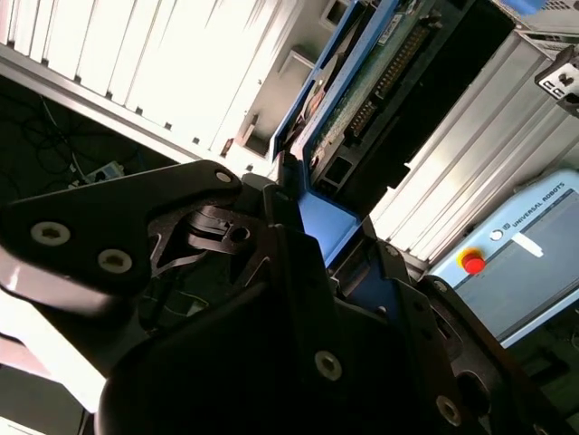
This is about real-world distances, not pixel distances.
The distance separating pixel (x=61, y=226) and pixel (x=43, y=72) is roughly 0.48 m.
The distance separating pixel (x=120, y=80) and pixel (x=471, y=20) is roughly 0.44 m.
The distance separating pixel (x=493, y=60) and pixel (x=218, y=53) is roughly 0.33 m.
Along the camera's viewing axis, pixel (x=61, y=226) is 0.07 m out.
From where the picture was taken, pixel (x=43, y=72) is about 0.43 m away.
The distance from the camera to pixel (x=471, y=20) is 0.10 m.
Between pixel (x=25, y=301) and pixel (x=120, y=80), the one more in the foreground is pixel (x=25, y=301).
